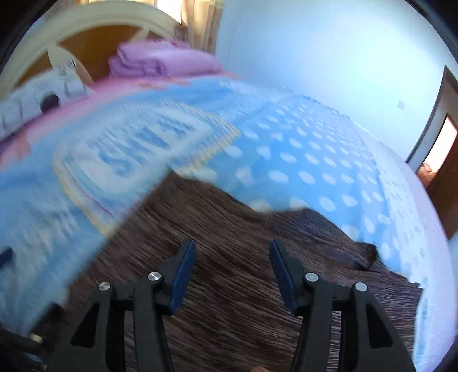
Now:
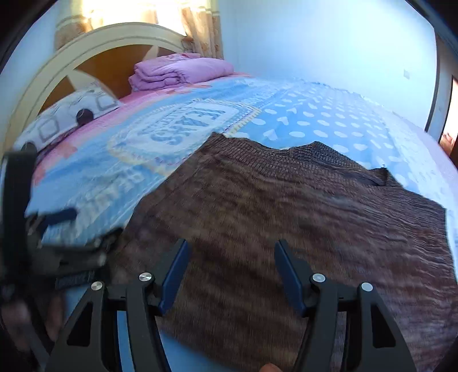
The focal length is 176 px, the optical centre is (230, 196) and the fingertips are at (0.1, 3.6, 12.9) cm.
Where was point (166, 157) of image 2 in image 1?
[108, 199]
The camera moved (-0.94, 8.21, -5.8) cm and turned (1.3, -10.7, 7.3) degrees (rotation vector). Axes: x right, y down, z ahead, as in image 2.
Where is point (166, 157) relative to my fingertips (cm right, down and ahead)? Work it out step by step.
In image 1: (108, 199)
Lens distortion: too large to triangulate
Estimated depth ≈ 25.0 cm
Right of the camera ≈ -9.8 cm
Down from the camera ≈ -5.9 cm
From the fingertips = (right, down, depth) − fingertips = (-9.8, -5.9, 25.0) − (0.1, 3.6, 12.9) = (-9.9, -9.5, 12.1) cm
Between the fingers? no
